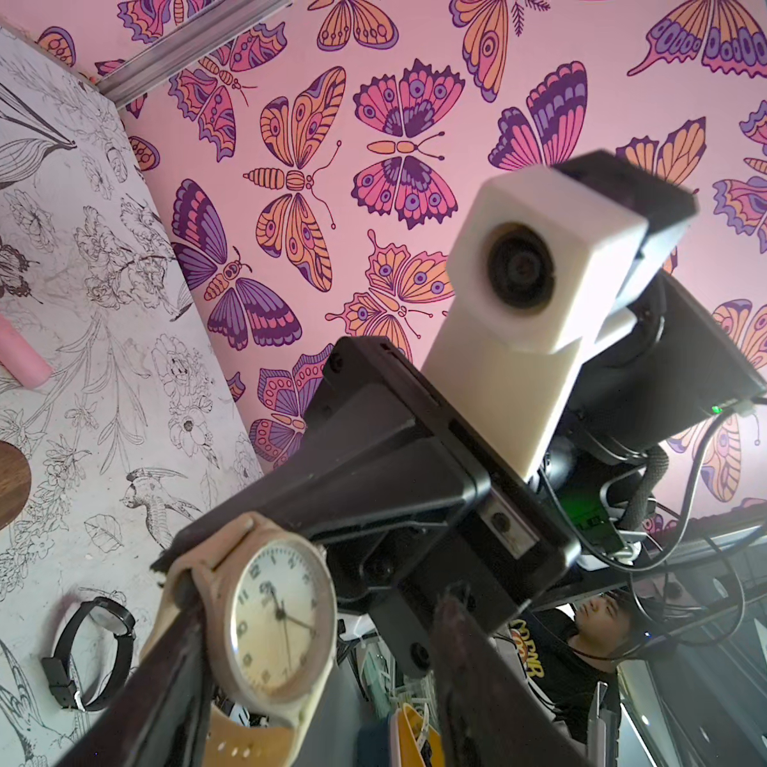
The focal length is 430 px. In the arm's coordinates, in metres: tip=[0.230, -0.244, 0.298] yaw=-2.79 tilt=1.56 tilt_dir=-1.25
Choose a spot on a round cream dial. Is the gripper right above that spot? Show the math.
Round cream dial: at (277, 617)
Spot straight below the gripper: (327, 619)
Offset right in the picture ≈ -0.009 m
Offset up in the picture ≈ -0.002 m
Picture right, in the arm's axes = (cos(yaw), sin(yaw)) = (cos(-2.79), sin(-2.79)) = (-0.939, -0.344)
Picture up, in the arm's axes = (-sin(yaw), cos(yaw)) = (0.344, -0.939)
Move = offset right × picture right + offset up × picture up = -0.009 × (-0.939, -0.344) + (-0.002) × (0.344, -0.939) = (0.008, 0.005) m
Goal = tip + move = (0.230, -0.244) + (0.008, 0.005) = (0.238, -0.239) m
Distance to move = √(0.008² + 0.005²) = 0.009 m
Lined up (within 0.02 m)? 0.009 < 0.02, so yes
